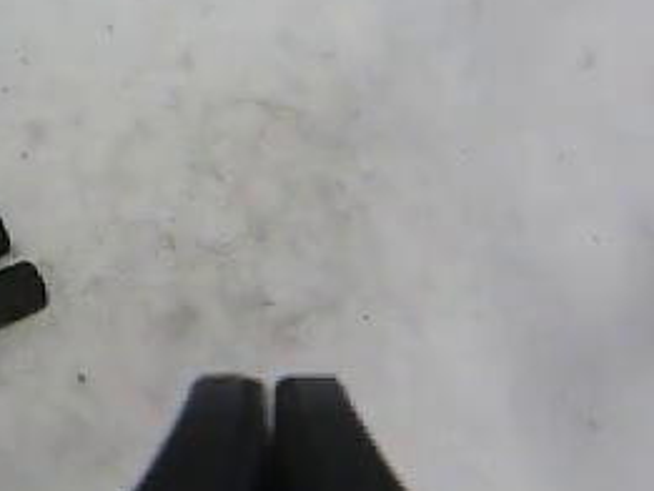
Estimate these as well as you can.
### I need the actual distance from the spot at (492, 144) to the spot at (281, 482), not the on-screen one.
0.441 meters

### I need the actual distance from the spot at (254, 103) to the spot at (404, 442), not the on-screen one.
0.140 meters

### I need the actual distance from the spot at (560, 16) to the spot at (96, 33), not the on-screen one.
0.233 meters

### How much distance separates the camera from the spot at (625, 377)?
0.513 meters

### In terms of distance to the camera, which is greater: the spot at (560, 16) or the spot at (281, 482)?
the spot at (560, 16)

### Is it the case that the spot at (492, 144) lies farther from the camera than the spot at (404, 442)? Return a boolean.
true

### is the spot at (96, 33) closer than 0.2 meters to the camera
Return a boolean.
false

